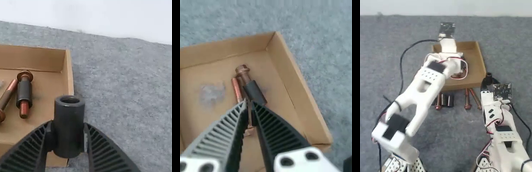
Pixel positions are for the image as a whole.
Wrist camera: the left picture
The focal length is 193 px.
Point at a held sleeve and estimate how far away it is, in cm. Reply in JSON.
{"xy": [68, 125], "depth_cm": 11.5}
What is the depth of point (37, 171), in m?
0.086
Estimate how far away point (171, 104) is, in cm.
32.0
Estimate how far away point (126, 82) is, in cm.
35.6
